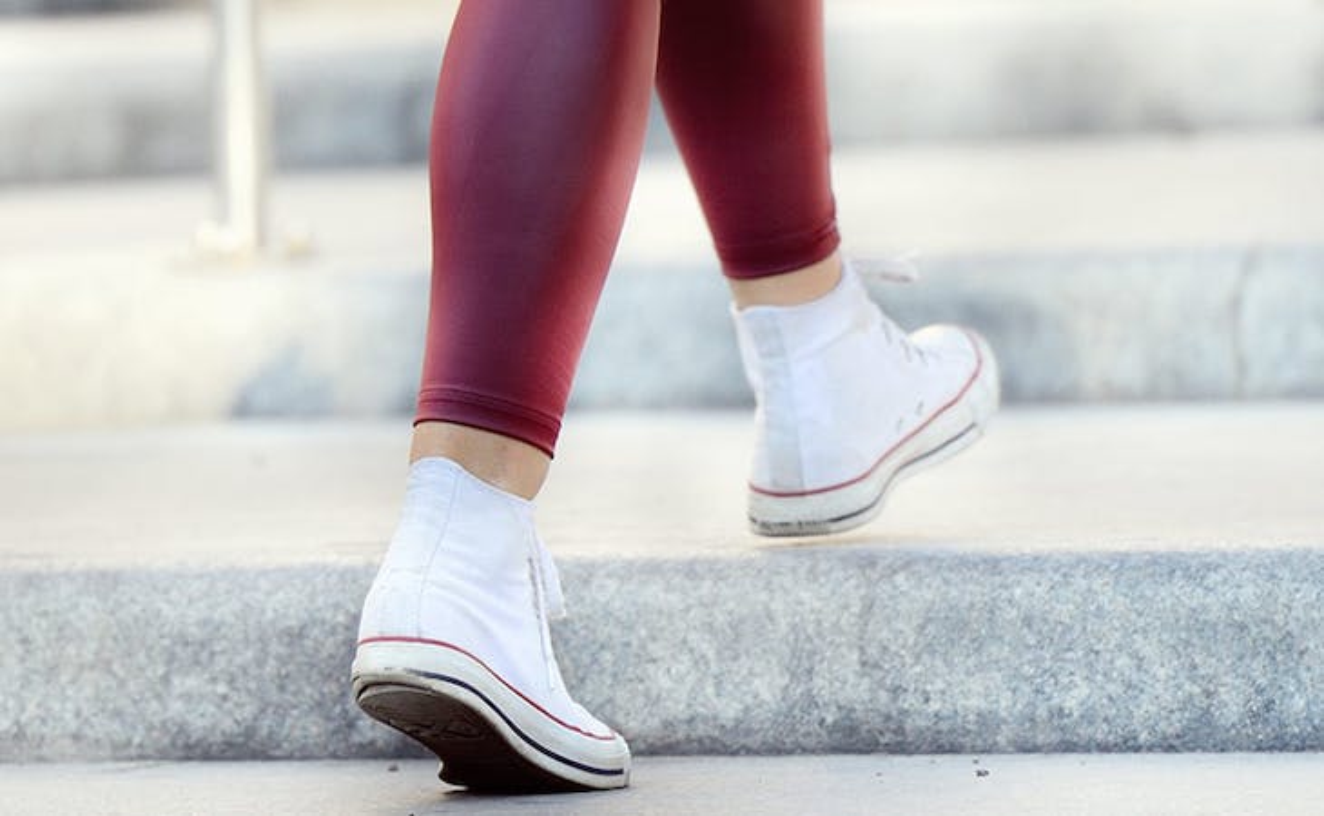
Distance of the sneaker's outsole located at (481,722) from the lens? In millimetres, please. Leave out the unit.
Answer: 2075
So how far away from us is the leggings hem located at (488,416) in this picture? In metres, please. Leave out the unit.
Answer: 2.06
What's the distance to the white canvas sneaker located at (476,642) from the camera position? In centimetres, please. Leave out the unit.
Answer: 207
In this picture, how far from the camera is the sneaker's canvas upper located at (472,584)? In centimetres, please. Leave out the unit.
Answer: 208
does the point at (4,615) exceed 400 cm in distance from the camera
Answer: nope
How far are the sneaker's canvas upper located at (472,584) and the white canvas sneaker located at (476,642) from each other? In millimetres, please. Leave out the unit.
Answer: 40
